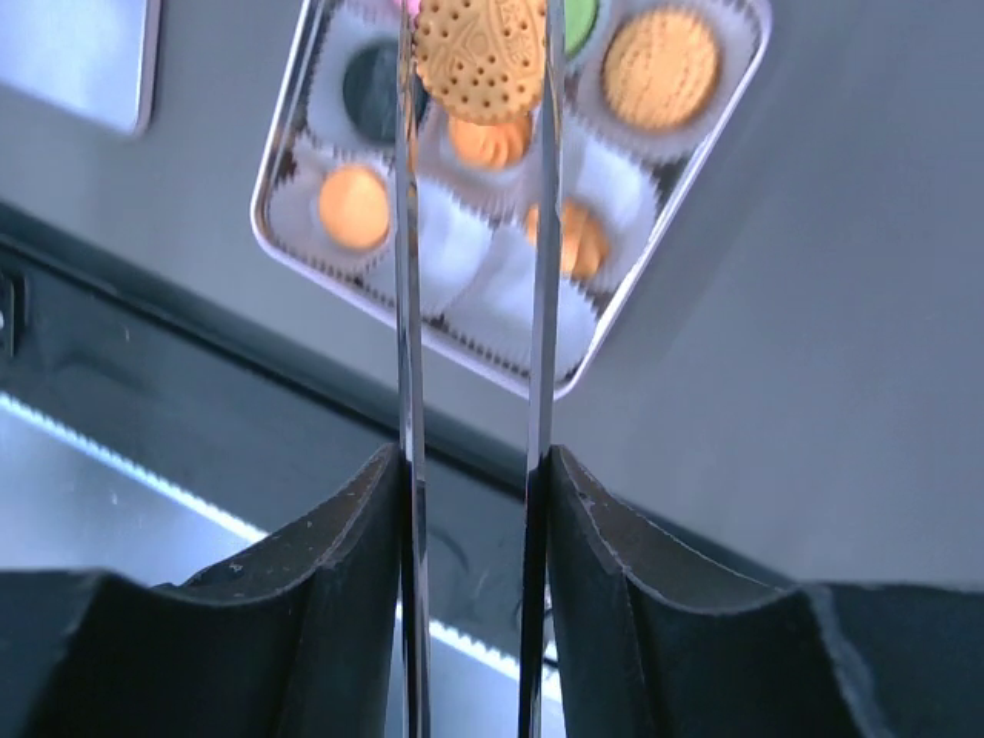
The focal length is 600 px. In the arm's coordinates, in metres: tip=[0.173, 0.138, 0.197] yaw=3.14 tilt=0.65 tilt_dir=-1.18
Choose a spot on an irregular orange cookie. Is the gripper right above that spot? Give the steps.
Irregular orange cookie: pixel (664, 57)
Where the gripper would land: (571, 328)
Error right in the image ~ 0.035 m
Error up in the image ~ 0.120 m
Image right, in the arm's axes = (cos(yaw), sin(yaw)) = (cos(3.14), sin(3.14)) = (-1.000, 0.002)
Image up, in the arm's axes = (-sin(yaw), cos(yaw)) = (-0.002, -1.000)
Move = error right * image right + error up * image up = 0.035 * (-1.000, 0.002) + 0.120 * (-0.002, -1.000) = (-0.035, -0.120) m
Target = tip + move = (0.173, 0.138) + (-0.035, -0.120) = (0.138, 0.018) m
Distance to move = sqrt((-0.035)**2 + (-0.120)**2) = 0.125 m
Lined up (within 0.02 m)? 0.125 >= 0.02, so no
